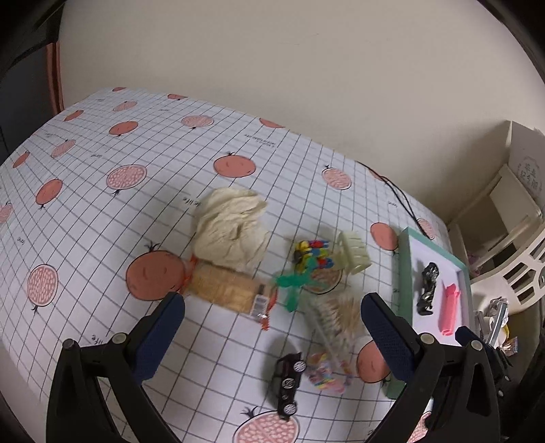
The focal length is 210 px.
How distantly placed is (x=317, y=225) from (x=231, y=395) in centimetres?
25.5

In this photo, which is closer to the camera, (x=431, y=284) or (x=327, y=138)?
(x=431, y=284)

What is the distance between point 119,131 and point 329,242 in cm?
48.2

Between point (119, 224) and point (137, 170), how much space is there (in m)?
0.11

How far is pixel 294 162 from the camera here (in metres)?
0.39

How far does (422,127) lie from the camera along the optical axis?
37.9cm

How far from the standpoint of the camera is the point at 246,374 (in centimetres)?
17.6

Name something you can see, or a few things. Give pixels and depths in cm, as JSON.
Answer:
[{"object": "small pastel packet", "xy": [327, 372], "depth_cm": 16.5}, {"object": "black toy car", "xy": [289, 385], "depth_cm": 15.4}, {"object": "worktop", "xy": [101, 190], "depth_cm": 24.3}, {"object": "wrapped biscuit pack", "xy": [227, 290], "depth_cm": 19.8}, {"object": "cream comb", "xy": [353, 252], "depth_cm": 23.8}, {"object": "crumpled cream cloth", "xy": [231, 228], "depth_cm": 22.8}]

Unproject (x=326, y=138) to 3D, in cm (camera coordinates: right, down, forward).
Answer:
(15.2, -26.2, 51.5)

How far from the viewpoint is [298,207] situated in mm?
323

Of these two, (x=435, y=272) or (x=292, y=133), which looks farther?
(x=292, y=133)

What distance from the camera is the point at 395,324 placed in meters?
0.08

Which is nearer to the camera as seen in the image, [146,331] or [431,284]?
[146,331]

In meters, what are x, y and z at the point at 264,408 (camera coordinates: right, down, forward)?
(-0.006, 0.177, 0.158)

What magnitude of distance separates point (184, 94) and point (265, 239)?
0.61 m

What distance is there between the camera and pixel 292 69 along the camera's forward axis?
1.313ft

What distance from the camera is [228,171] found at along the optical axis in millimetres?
328

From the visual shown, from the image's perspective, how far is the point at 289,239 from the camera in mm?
283
